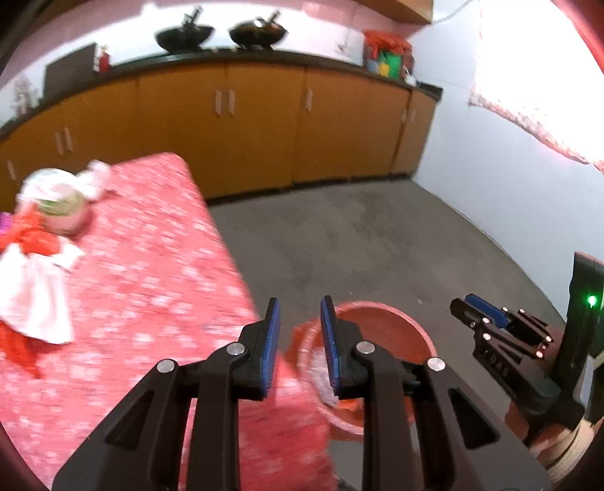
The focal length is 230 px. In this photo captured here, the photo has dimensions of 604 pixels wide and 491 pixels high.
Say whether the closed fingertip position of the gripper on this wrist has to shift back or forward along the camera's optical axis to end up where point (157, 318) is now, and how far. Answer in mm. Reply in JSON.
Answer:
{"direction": "forward", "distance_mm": 20}

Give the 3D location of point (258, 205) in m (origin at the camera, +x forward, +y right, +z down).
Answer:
(1.204, -0.226, -0.211)

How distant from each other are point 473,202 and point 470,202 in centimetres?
3.1

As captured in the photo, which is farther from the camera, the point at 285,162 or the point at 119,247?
the point at 285,162

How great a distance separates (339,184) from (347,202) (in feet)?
0.755

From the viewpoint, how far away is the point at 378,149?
1395 millimetres

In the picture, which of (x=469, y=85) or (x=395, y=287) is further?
(x=469, y=85)

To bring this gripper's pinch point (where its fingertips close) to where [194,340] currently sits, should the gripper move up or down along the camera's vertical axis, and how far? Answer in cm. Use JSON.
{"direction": "down", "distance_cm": 3.3}

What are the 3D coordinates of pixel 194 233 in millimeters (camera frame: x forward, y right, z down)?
(231, -115, -13)

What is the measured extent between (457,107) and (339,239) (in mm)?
1397

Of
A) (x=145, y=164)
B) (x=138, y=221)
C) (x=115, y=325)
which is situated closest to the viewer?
(x=115, y=325)

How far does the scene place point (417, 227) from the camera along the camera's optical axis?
1.234m

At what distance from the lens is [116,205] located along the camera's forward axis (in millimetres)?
255

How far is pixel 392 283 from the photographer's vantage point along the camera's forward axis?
0.888 meters

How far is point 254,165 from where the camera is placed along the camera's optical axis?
110.1 centimetres

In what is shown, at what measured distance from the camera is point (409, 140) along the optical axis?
1.457 metres

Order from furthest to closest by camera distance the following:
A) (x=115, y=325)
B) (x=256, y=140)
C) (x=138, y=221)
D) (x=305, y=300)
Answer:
(x=256, y=140) → (x=305, y=300) → (x=138, y=221) → (x=115, y=325)

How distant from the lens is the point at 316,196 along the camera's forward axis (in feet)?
4.404

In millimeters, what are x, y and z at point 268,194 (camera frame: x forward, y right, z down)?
(1296, -186, -290)

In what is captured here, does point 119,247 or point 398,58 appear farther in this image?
point 398,58

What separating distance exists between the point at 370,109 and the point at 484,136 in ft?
2.830

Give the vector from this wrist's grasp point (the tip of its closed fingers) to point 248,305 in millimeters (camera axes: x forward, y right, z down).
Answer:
(63, -46, 17)

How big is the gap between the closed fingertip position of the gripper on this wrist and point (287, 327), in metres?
0.616

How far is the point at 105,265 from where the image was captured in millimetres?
177

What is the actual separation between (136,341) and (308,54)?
5.991ft

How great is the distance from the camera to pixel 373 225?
118.1 centimetres

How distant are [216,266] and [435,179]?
188.9 cm
